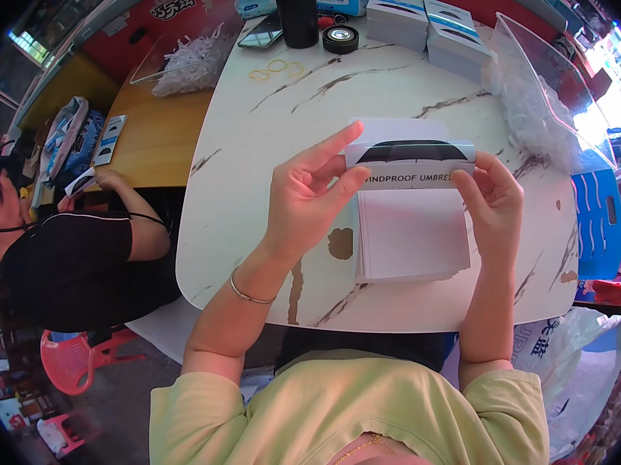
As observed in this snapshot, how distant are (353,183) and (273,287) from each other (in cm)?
13.1

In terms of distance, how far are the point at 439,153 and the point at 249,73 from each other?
14.77 inches

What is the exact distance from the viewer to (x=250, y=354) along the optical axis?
1021 millimetres

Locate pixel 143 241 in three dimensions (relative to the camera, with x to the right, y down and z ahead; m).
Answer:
(-0.369, 0.019, 0.433)

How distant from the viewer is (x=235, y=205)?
0.33m

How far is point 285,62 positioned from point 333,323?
451mm

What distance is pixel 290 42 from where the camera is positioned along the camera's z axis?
361mm

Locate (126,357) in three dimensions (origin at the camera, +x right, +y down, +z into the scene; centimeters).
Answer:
(-103.9, 69.9, 89.9)

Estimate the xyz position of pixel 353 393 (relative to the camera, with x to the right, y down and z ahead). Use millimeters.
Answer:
(44, 166, 202)

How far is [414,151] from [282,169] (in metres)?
0.11

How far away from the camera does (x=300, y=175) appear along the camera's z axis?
7.32 inches

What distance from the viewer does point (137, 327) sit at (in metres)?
0.69

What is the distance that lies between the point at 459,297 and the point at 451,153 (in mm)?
215

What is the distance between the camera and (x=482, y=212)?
170 millimetres

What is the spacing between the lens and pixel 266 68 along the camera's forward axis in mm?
364

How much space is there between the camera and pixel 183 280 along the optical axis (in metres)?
0.33

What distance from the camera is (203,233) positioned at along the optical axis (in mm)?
332
